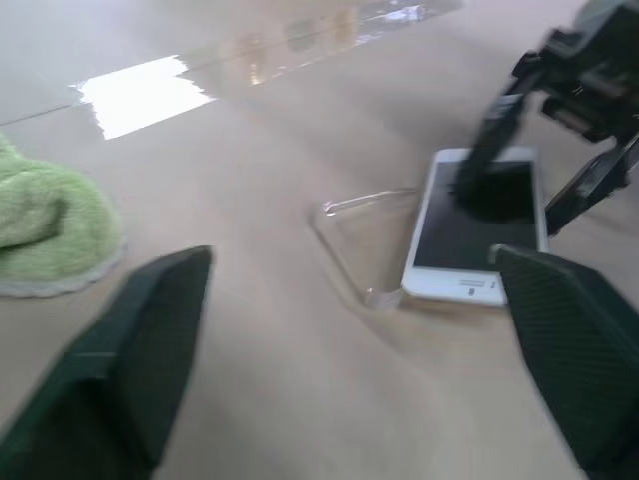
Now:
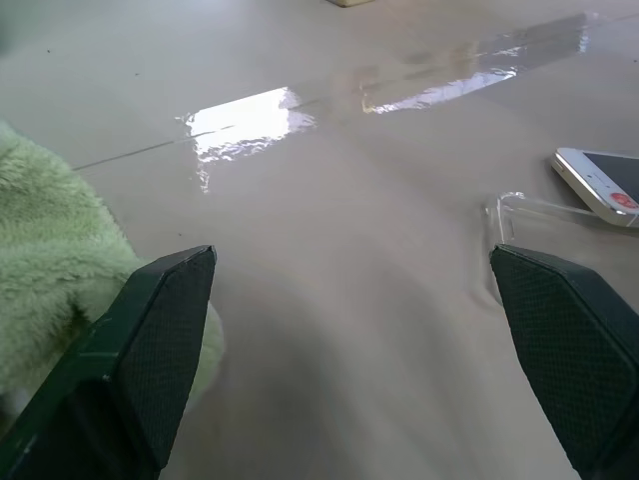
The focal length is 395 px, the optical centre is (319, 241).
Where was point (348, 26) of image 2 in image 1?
out of view
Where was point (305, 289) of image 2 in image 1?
[198, 197]
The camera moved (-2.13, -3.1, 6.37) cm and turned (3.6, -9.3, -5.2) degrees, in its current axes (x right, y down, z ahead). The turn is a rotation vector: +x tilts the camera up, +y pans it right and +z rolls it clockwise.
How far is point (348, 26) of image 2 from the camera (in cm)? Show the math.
Match in image 1: out of view, so can't triangulate
Depth by eye ≈ 30.6 cm
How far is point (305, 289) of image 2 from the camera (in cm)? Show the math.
Match in image 1: (198, 197)
Lens distortion: small
Corrected for the turn = (198, 197) rotated by (-3.6, 9.3, 5.2) degrees = (269, 216)
Parallax in y = 216 - 289 = -73 px
Pixels from centre = 216 - 241 = -25 px
Depth = (focal length · move down - pixels from centre · move ahead) / parallax = (395 · (-3.1) - (-25) · 6.37) / (-73) = (-1224.5 - (-159.25)) / (-73) = -1065.25 / (-73) = 14.6 cm
